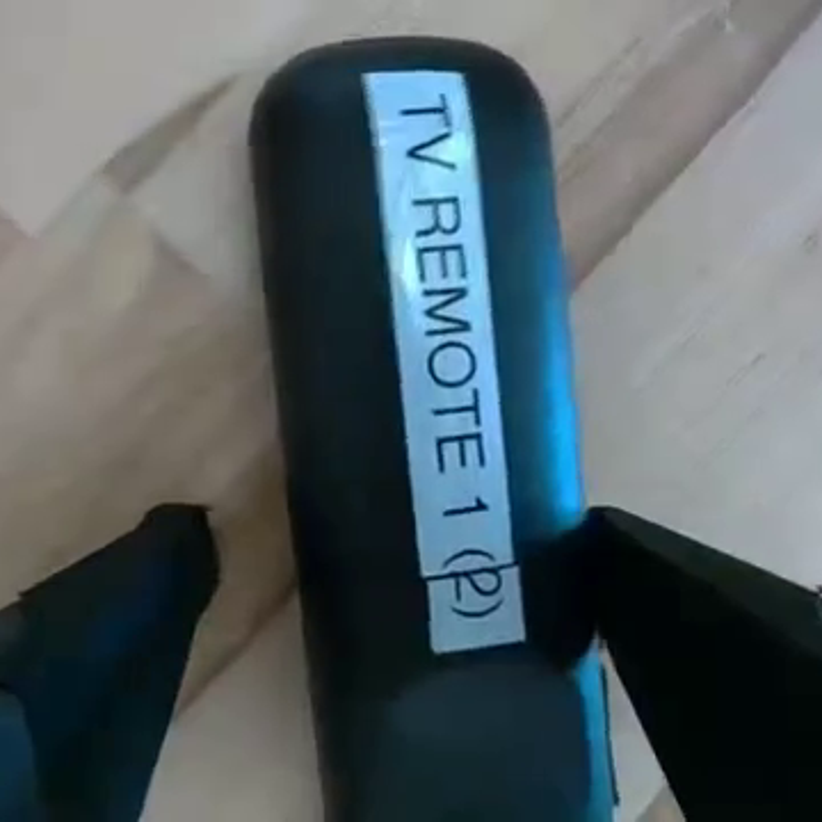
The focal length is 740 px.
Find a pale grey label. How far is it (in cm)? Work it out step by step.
Position in the image: (418, 101)
Edge pixels: (415, 71), (480, 647)
Size in the image = sqrt((480 - 415)**2 + (647 - 71)**2) = 580 px
Physical size ~ 6.5 cm
Depth = focal length * physical size / size in the image = 740 * 6.5 / 580 = 8.3 cm
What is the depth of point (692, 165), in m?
0.097
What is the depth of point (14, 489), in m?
0.084
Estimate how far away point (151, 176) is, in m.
0.084
